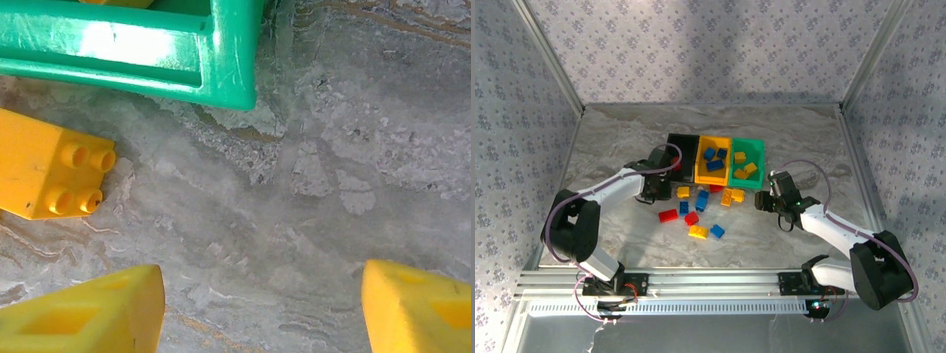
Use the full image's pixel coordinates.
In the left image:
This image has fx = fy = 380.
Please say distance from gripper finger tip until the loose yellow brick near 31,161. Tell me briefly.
Roughly 9 cm.
